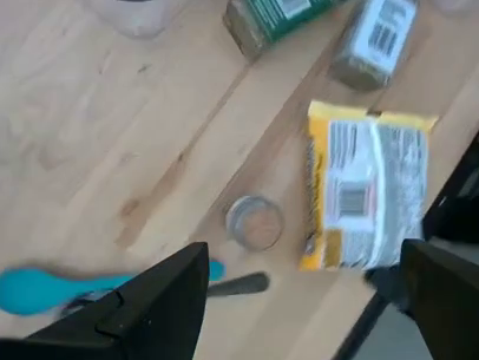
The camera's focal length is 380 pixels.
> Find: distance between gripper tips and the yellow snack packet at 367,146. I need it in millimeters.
about 236 mm
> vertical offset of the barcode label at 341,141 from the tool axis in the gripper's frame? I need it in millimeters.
down: 20 mm
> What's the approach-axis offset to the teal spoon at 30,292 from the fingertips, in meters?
about 0.142 m
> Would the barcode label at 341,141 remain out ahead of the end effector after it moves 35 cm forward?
no
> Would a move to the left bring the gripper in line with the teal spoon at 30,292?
yes
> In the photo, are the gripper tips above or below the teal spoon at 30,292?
above
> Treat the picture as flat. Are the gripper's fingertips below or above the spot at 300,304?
above
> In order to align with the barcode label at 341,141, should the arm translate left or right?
right
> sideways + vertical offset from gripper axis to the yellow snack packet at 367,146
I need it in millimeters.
right: 75 mm; down: 25 mm
